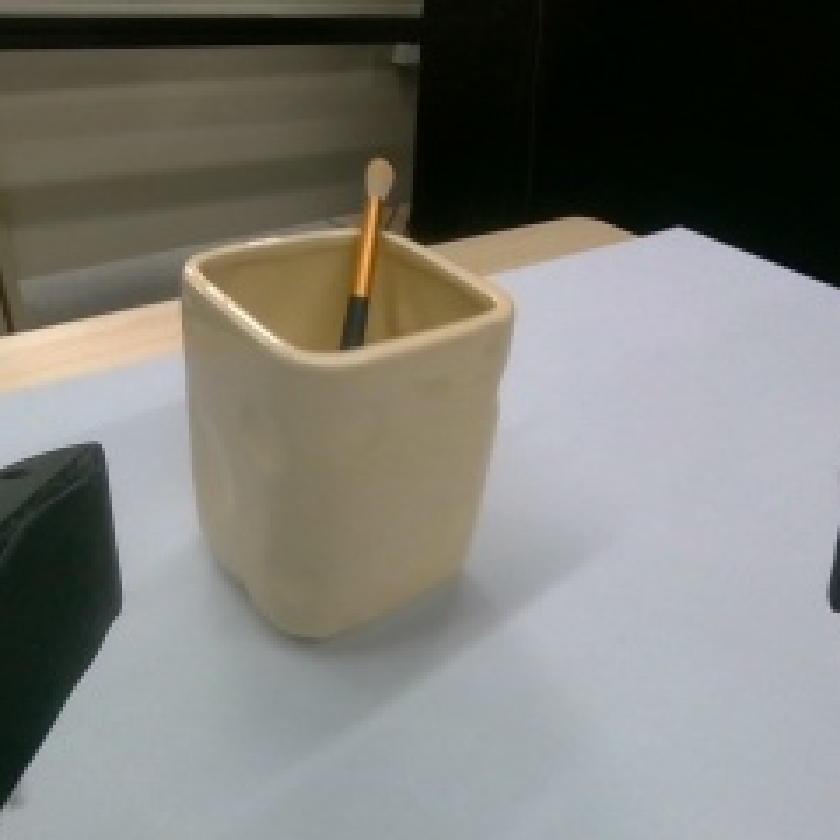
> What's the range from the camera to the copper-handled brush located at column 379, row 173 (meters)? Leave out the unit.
0.261
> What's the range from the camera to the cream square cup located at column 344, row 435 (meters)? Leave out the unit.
0.199
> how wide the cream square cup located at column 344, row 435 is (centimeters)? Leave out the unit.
9.6
